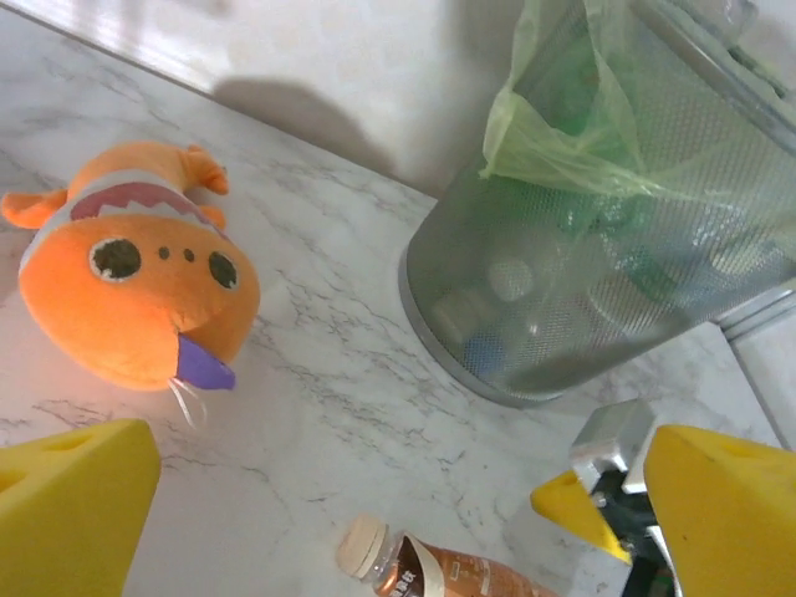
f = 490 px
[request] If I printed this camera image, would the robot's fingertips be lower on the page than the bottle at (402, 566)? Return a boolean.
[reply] False
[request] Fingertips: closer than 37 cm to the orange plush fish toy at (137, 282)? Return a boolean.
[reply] True
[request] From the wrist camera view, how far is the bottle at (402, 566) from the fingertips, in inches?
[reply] 8.4 in
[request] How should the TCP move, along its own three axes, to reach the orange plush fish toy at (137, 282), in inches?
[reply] 5.0 in left, 1.4 in down and 5.3 in forward
